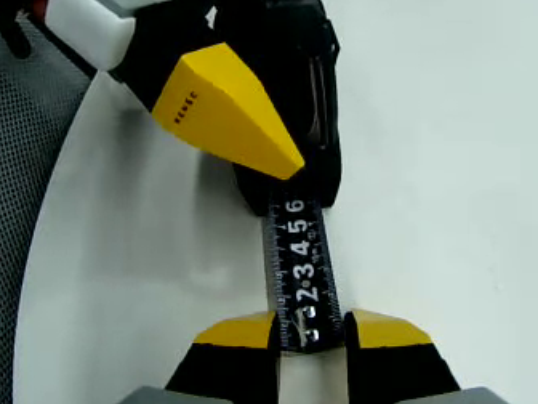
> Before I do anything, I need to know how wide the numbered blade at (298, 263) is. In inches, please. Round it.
Approximately 1 inch.
